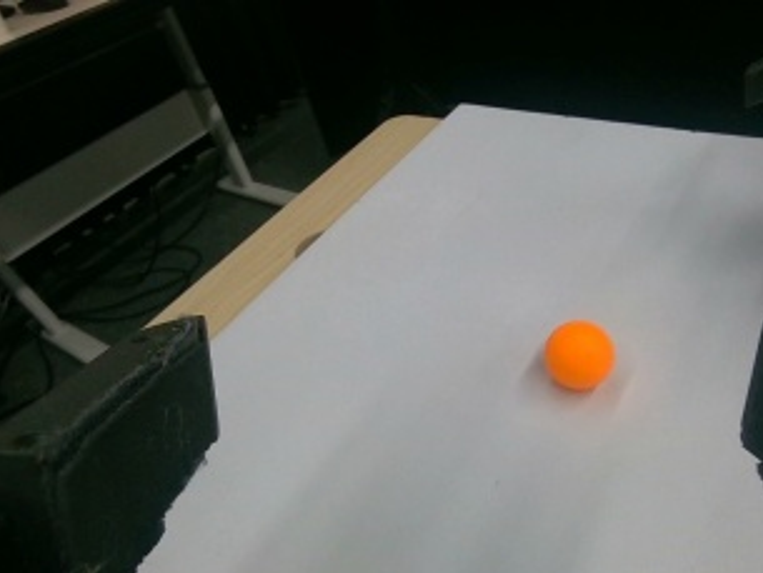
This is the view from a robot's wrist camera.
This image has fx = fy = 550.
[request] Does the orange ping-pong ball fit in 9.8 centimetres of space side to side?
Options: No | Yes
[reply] Yes
